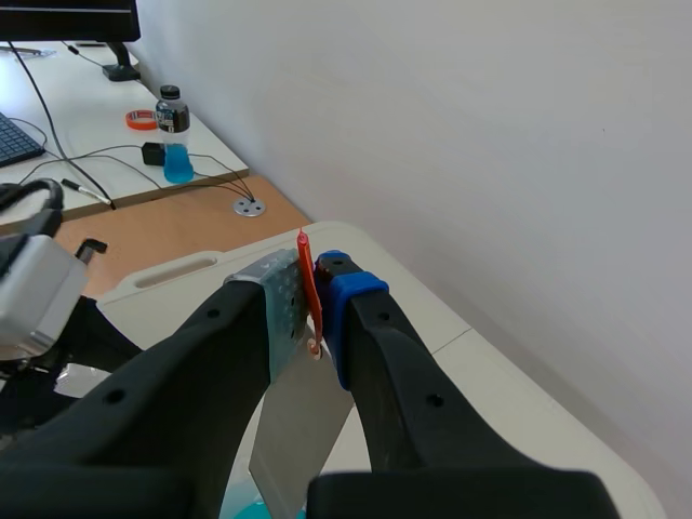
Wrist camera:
[request] distance the point at (x=205, y=65) and the point at (x=628, y=491)
(in mm) Leave out the unit.
[reply] 1275
[request] Report the depth value at the point at (x=495, y=116). (in mm) Leave out the unit.
[reply] 572
[request] From the camera, how far is the point at (x=65, y=177), in mm? Leave out the unit.
[reply] 959
